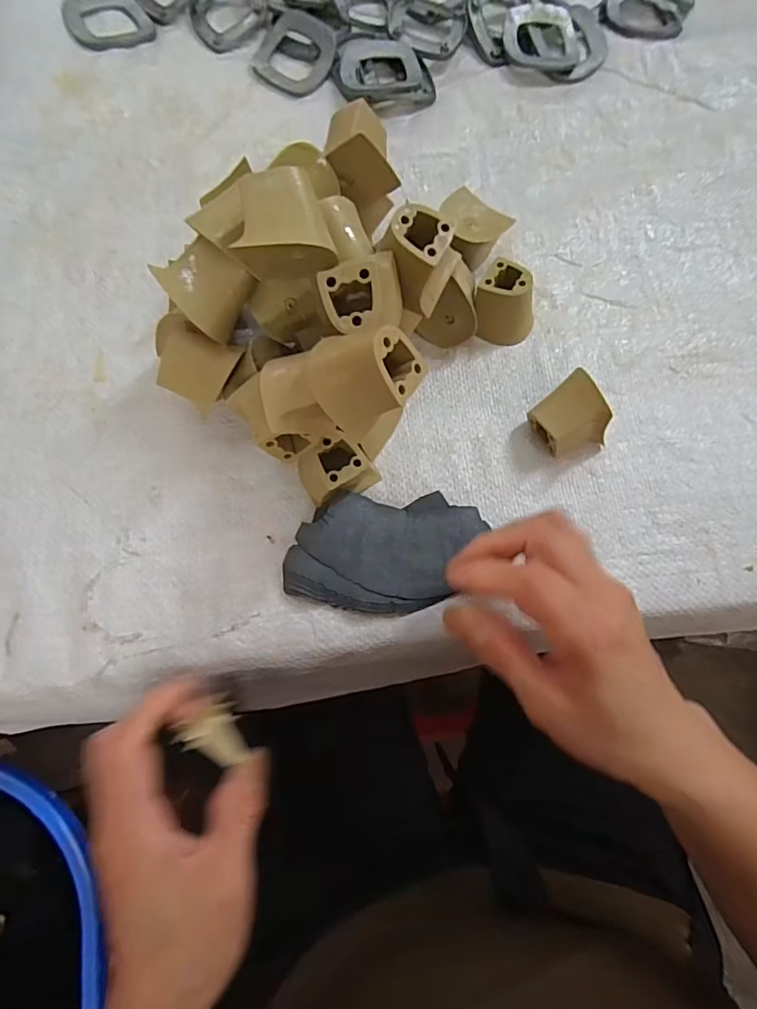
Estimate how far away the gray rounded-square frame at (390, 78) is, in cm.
40.5
